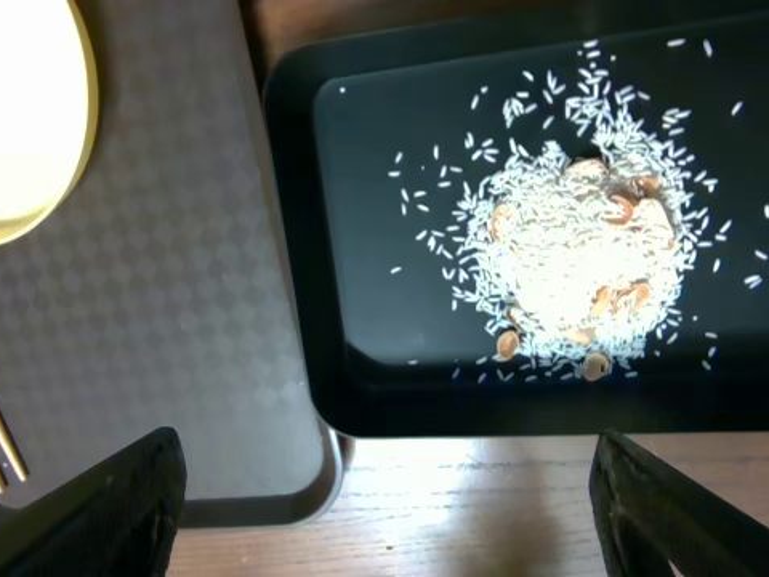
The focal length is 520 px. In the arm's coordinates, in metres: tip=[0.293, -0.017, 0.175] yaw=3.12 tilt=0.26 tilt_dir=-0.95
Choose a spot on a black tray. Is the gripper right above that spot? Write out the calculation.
Black tray: pixel (370, 93)
Where the gripper would land: (439, 276)
Error right in the image ≈ -0.036 m
Error up in the image ≈ 0.091 m
Image right, in the arm's axes = (cos(yaw), sin(yaw)) = (cos(3.12), sin(3.12)) = (-1.000, 0.022)
Image up, in the arm's axes = (-sin(yaw), cos(yaw)) = (-0.022, -1.000)
Move = error right * image right + error up * image up = -0.036 * (-1.000, 0.022) + 0.091 * (-0.022, -1.000) = (0.034, -0.092) m
Goal = tip + move = (0.293, -0.017) + (0.034, -0.092) = (0.327, -0.109) m
Length of the move = sqrt(0.034^2 + (-0.092)^2) = 0.098 m
Lined up (within 0.02 m)? 0.098 >= 0.02, so no
